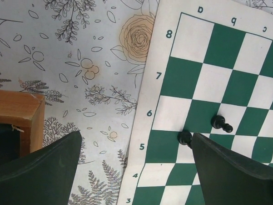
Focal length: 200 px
<question>Exercise: find the lateral displacement from the fingertips to the board at x=215, y=145.
Options: right by 4.5 centimetres | left by 4.5 centimetres</question>
<answer>right by 4.5 centimetres</answer>
